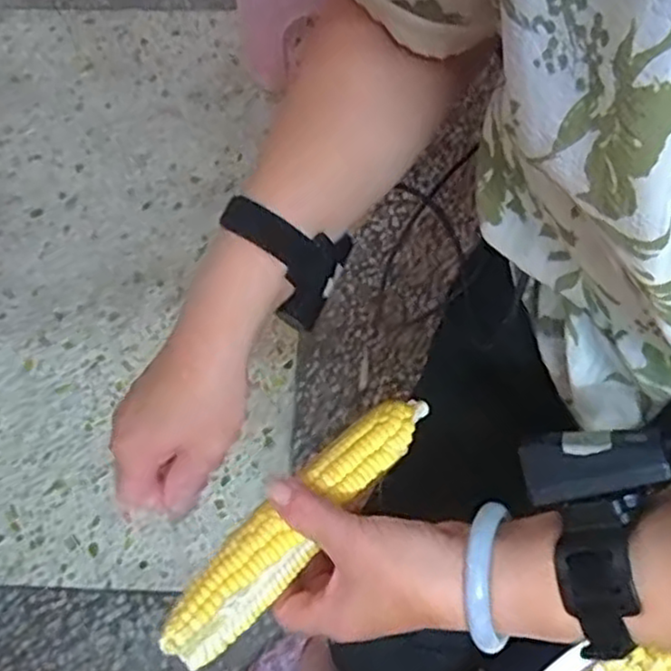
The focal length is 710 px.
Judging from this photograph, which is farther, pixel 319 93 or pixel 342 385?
pixel 342 385

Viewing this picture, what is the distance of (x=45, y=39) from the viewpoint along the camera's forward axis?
1.416 metres

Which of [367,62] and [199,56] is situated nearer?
[367,62]

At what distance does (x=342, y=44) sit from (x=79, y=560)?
0.958 meters

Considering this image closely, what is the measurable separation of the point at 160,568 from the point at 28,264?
0.563m

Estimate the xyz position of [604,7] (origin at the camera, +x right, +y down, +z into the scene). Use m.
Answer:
(0.083, -0.101, 0.211)

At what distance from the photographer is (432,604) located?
1.187 ft

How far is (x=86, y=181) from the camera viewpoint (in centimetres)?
128.5

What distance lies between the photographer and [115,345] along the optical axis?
3.853ft

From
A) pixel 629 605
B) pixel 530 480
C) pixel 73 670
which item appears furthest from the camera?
pixel 73 670

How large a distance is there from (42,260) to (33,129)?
27.2cm

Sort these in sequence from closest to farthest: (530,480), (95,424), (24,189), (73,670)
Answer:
(530,480)
(73,670)
(95,424)
(24,189)

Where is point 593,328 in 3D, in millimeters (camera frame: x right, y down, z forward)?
(149, -4, 401)

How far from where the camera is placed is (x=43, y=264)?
1.241 m

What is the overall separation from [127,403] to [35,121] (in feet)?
3.607

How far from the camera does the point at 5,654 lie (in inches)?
42.16

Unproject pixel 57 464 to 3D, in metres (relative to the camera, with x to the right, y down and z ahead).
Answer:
(-0.434, 0.201, 1.146)

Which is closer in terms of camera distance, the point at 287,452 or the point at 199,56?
the point at 287,452

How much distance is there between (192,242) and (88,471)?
406 millimetres

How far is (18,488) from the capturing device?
1.135 m

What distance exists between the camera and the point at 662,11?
190 mm

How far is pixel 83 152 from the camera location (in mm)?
1303

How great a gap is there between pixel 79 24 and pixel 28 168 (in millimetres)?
335
